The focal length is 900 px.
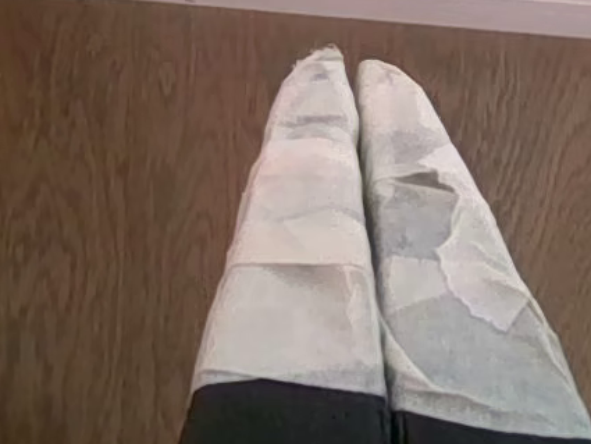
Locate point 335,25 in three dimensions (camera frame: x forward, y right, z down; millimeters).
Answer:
(710, 32, -159)

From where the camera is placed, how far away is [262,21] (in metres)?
0.71

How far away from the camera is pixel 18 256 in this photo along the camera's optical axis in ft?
2.19

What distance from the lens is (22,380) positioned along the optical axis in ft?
2.13

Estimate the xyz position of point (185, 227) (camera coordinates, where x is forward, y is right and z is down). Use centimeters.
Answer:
(67.6, -8.3, 0.3)

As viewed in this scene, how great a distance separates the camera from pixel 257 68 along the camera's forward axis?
701mm

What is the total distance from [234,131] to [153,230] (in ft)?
0.32

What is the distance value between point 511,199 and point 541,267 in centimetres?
5.5

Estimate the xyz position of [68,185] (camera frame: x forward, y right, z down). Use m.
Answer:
(0.678, -0.173, -0.029)

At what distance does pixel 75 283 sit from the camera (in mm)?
664

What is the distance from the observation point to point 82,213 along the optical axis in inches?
26.54

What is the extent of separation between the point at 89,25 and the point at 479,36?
312 millimetres

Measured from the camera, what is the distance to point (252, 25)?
707 millimetres

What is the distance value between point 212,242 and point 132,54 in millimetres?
163

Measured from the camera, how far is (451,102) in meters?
0.70

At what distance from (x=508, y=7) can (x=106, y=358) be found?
40.1 cm

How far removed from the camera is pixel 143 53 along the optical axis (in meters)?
0.70
